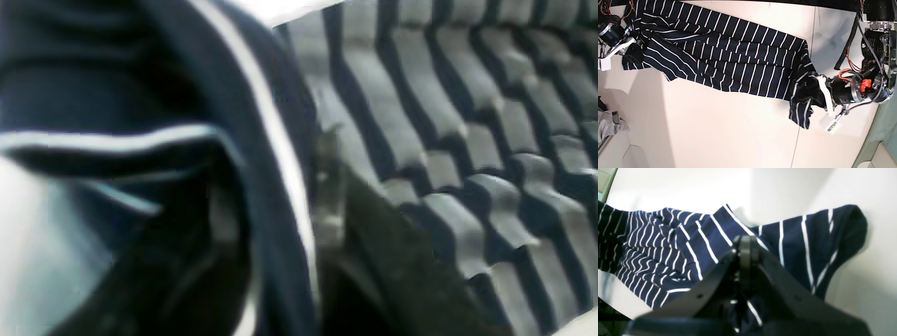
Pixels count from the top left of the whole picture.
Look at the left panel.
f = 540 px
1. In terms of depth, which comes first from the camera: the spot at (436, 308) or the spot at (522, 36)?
spot at (436, 308)
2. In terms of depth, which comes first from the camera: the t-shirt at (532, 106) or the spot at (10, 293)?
spot at (10, 293)
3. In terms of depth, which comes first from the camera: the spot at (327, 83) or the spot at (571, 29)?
spot at (327, 83)
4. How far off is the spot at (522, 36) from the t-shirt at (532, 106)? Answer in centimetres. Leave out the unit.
3.6
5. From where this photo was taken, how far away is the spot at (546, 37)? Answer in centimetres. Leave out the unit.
28.1
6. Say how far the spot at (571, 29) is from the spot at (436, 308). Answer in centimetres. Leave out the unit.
26.0
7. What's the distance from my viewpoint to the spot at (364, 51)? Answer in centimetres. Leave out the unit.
24.6
